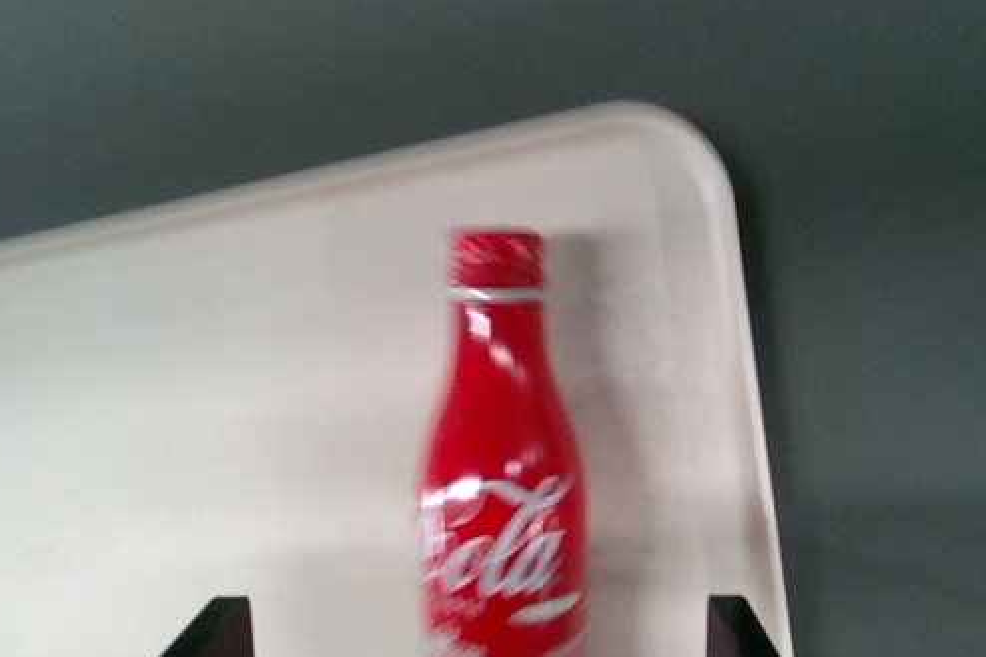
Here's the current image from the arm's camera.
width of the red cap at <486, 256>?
18 millimetres

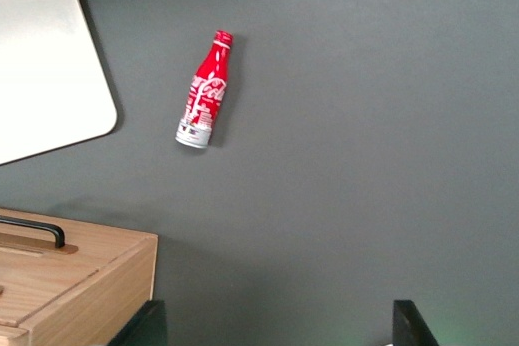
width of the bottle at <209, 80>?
52 millimetres

